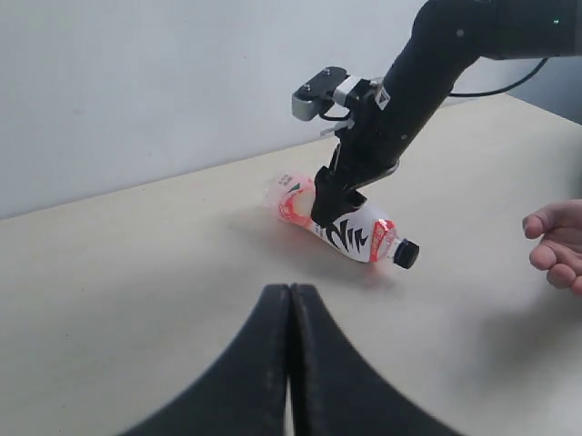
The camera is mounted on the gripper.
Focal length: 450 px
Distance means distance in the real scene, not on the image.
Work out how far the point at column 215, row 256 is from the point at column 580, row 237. Looks like 37 centimeters.
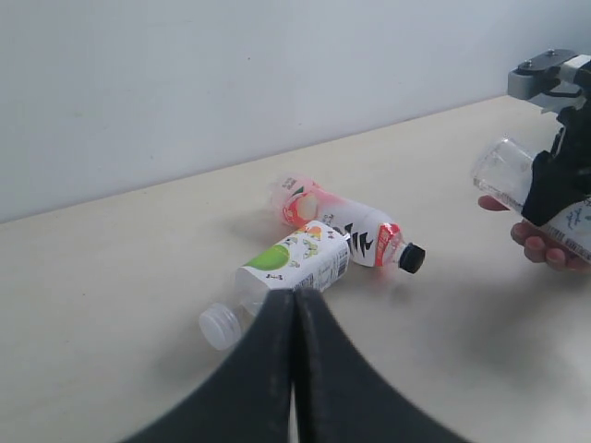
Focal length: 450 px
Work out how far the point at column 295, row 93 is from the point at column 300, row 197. Looks like 23 centimeters.
